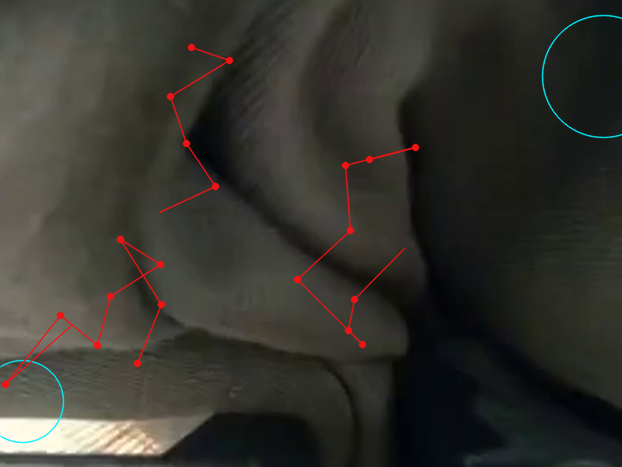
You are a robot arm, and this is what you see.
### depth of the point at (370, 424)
7.9cm.

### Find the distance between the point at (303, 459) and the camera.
5.9cm.

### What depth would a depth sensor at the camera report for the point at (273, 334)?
7.1cm.

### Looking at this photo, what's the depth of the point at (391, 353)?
8.2cm.

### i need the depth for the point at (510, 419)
6.5cm.

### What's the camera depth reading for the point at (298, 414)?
6.9cm.

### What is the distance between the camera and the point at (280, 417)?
6.7cm.

